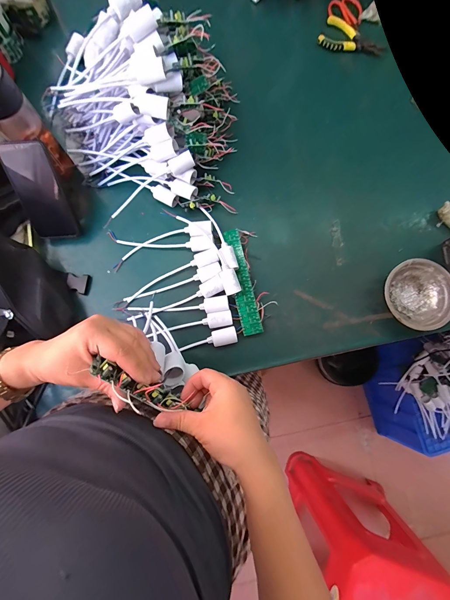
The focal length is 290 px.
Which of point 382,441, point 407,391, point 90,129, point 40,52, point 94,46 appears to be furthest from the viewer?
point 382,441

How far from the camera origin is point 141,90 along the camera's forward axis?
0.455m

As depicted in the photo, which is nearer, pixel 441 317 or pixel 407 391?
pixel 441 317

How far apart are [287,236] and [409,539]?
1.045 m

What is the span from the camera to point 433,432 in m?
0.961

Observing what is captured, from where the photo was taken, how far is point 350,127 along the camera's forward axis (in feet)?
2.013

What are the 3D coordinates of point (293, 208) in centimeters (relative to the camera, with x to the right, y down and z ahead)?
(14.0, -18.7, 58.9)

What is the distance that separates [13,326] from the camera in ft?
1.468

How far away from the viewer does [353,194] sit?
0.591 meters

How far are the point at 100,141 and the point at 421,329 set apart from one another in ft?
2.287

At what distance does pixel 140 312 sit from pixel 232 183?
0.317m

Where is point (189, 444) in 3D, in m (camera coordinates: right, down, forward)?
(-0.039, 0.159, 0.317)

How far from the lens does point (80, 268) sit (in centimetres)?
55.2

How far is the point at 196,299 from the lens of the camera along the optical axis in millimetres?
537

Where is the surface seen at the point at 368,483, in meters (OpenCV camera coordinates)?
(0.580, 0.739, 1.160)

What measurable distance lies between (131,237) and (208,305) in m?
0.206

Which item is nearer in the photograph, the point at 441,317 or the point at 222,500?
the point at 222,500

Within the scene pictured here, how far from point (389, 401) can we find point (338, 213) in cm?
77.2

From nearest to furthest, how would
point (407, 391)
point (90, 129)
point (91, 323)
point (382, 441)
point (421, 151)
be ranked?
1. point (91, 323)
2. point (90, 129)
3. point (421, 151)
4. point (407, 391)
5. point (382, 441)

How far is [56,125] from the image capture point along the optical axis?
60.4 centimetres

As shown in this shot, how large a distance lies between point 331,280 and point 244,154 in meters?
0.314

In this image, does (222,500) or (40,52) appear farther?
(40,52)

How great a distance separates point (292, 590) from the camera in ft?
0.844
